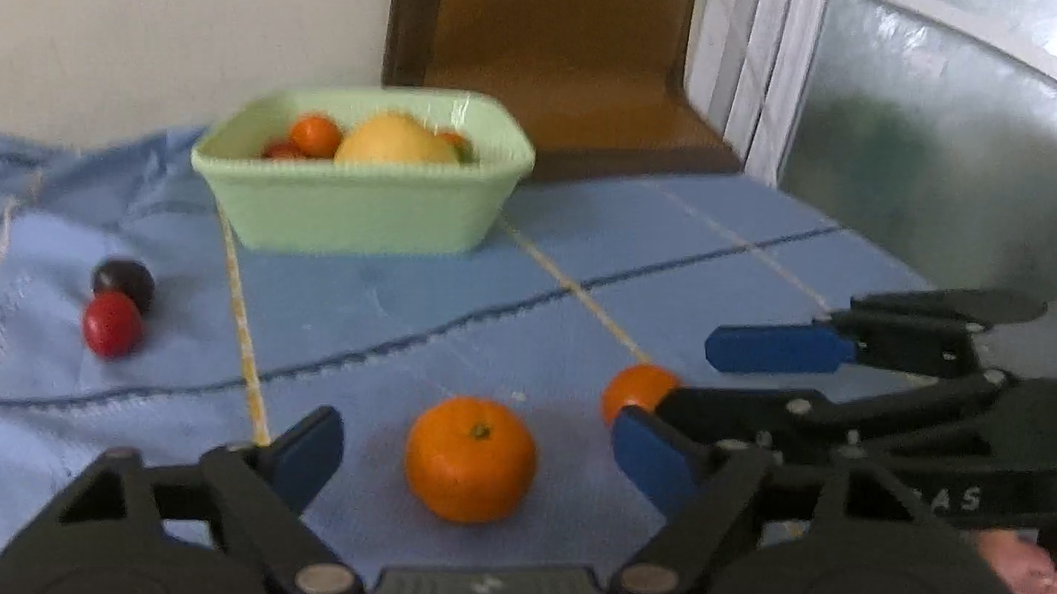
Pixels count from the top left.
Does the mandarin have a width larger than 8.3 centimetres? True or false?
False

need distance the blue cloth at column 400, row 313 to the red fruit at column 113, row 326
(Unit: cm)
~12.0 centimetres

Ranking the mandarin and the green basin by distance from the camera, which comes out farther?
The green basin

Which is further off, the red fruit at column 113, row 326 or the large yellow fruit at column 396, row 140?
The large yellow fruit

